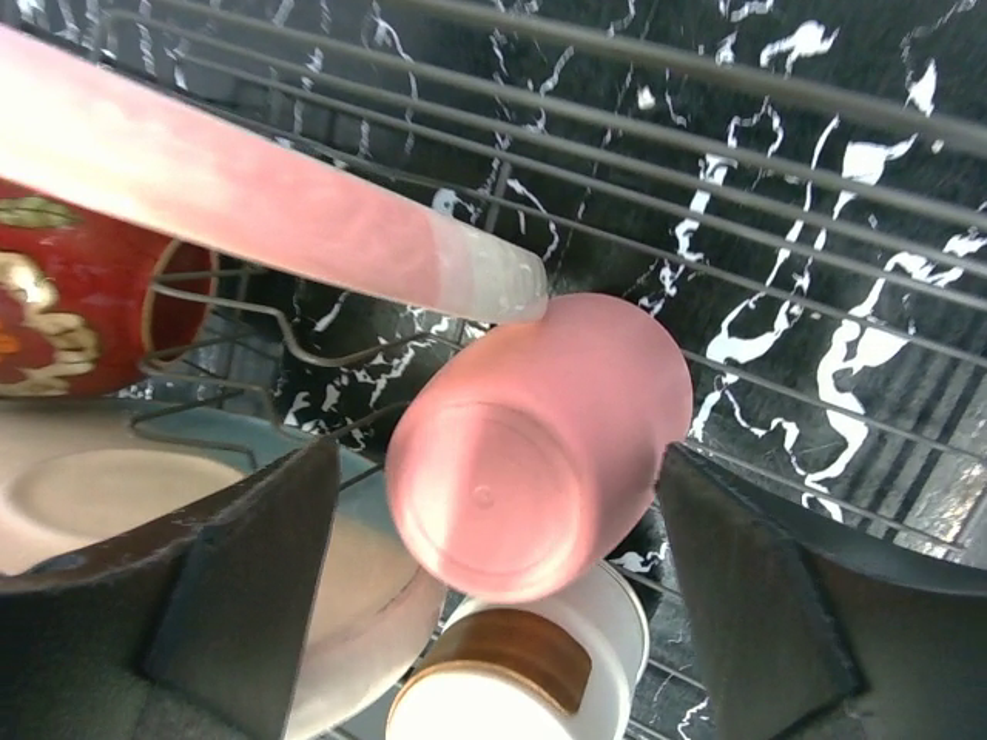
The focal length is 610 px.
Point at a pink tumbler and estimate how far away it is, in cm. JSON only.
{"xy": [526, 454], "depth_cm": 12.7}
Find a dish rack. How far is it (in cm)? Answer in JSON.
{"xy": [286, 88], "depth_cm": 27.4}
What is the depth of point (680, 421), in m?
0.185
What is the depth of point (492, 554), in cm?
13.4
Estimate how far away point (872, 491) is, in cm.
22.4
